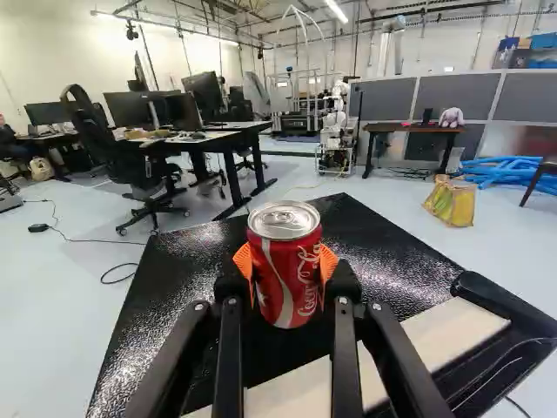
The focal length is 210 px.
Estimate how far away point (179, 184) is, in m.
3.08
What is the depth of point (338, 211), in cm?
48.1
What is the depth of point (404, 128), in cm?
248.1
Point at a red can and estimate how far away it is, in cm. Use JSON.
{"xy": [284, 271], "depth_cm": 15.9}
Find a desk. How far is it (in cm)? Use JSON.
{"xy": [408, 130], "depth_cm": 244.1}
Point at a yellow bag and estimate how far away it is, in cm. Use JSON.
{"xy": [452, 201], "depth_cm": 175.1}
